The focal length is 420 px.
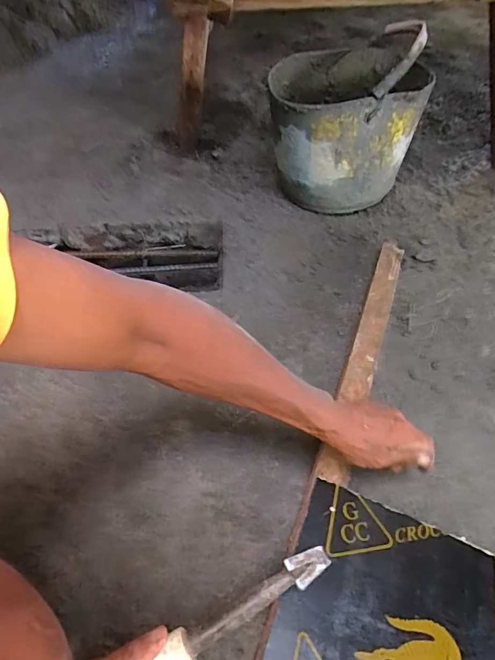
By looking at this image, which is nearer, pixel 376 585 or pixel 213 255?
pixel 376 585

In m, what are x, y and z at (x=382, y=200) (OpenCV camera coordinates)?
(0.306, -0.293, 0.961)

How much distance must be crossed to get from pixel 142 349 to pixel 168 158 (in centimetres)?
81.8

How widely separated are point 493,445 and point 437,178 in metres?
0.662

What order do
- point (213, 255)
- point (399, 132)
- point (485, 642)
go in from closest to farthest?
point (485, 642), point (399, 132), point (213, 255)

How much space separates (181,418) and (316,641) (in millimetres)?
322

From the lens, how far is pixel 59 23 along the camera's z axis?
143.3 centimetres

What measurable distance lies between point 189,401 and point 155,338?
1.054ft

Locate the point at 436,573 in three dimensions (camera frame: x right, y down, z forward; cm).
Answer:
(21.1, 27.2, 47.3)

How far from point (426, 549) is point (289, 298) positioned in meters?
0.461

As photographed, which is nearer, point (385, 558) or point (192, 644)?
point (192, 644)

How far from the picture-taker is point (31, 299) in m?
0.242

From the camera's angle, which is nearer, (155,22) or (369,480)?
(369,480)

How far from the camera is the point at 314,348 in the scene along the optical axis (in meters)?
0.713

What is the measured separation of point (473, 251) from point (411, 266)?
0.149 m

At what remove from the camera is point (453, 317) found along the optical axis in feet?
2.444

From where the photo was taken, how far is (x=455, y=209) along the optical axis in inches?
36.67

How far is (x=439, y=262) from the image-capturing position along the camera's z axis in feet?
2.737

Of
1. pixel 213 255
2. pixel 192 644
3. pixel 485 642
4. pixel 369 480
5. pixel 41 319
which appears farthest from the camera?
pixel 213 255

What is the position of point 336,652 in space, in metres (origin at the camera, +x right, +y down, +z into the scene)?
(0.088, 0.321, 0.422)

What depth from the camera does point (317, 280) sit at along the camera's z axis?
0.812 metres

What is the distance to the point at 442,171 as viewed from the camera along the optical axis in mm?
1011

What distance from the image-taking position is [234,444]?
610mm
